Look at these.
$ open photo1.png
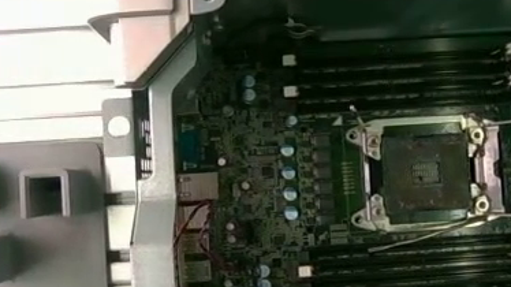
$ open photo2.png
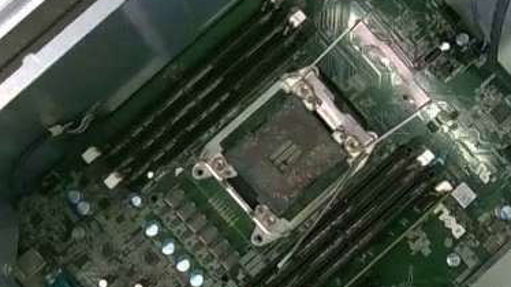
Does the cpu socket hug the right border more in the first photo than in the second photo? yes
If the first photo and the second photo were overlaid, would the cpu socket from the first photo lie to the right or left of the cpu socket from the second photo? right
